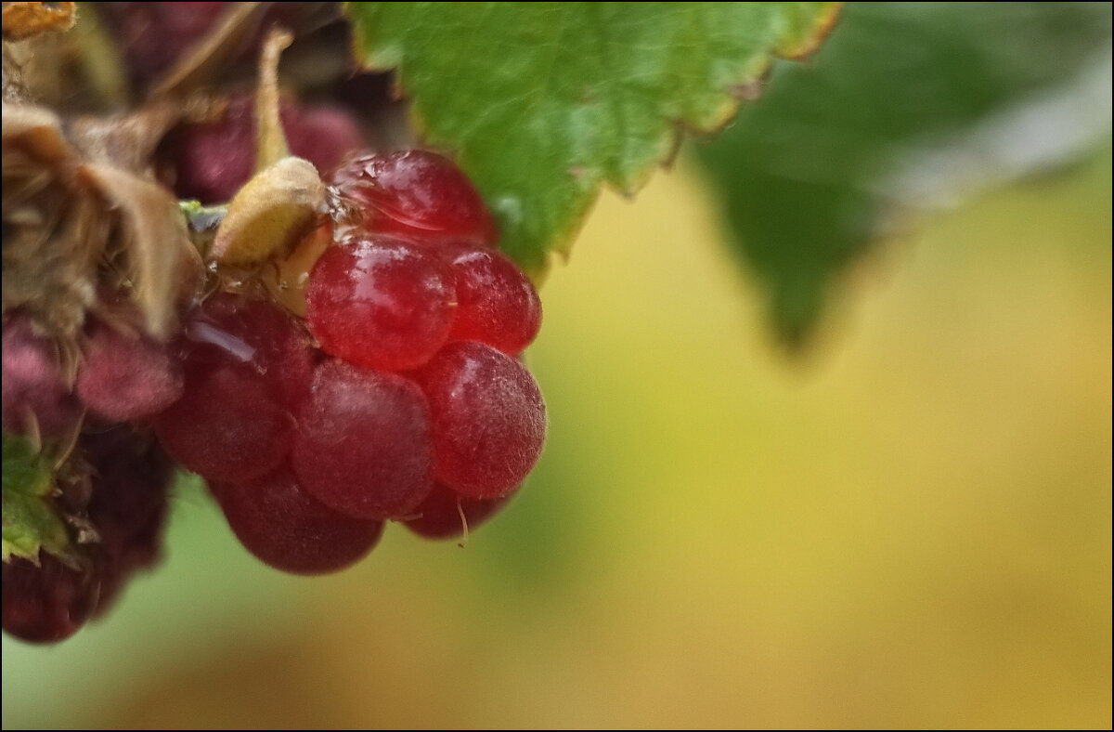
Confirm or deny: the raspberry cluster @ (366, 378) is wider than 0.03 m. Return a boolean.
False

